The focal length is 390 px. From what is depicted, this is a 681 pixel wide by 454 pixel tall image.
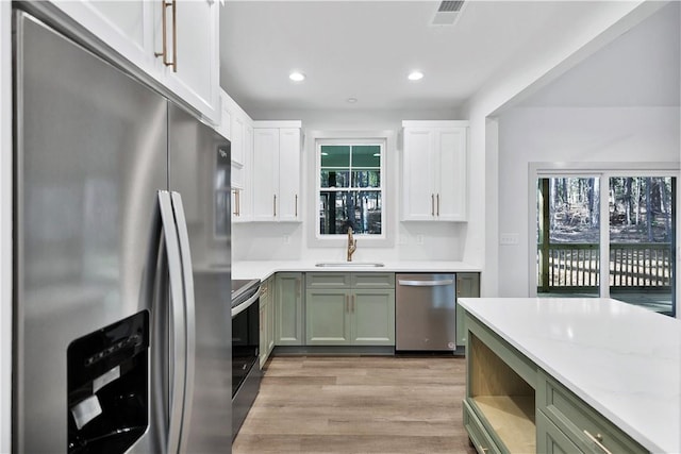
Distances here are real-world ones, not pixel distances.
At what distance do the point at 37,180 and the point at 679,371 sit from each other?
1.73 m

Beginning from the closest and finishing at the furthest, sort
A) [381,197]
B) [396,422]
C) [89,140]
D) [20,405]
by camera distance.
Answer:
[20,405] < [89,140] < [396,422] < [381,197]

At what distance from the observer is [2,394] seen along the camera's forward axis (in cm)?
59

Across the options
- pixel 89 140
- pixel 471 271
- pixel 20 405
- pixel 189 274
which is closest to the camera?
pixel 20 405

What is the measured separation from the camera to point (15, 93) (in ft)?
1.96

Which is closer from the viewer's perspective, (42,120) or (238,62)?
(42,120)

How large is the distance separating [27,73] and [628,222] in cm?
521

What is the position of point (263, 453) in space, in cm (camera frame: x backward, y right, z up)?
(-221, -44, -130)

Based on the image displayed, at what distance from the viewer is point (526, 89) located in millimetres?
2887

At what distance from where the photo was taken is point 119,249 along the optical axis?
0.83 metres

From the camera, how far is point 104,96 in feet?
2.58

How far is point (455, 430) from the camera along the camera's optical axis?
2443 millimetres

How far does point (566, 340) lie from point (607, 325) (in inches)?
13.9

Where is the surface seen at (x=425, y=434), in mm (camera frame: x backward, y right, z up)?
(-2398, 526, -1290)

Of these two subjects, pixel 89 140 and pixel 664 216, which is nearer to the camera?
pixel 89 140

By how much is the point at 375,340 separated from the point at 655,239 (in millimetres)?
3352

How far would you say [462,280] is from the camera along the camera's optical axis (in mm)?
3773

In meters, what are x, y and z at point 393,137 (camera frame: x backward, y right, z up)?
(-4.44, 0.61, 1.03)

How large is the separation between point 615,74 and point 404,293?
285cm

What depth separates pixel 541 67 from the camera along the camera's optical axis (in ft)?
8.68

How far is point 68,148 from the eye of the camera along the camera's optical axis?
0.69 m

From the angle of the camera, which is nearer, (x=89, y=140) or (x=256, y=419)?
(x=89, y=140)

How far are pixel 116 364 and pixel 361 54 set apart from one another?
2.76m
